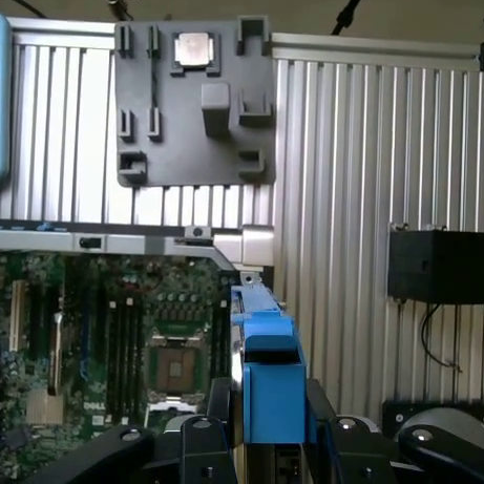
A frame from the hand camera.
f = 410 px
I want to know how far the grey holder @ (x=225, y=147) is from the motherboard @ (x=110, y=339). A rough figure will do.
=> About 29 centimetres
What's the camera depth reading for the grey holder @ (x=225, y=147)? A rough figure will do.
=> About 54 centimetres
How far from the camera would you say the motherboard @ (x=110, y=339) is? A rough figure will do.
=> About 52 centimetres
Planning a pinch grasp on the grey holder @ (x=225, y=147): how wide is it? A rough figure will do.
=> About 20 centimetres
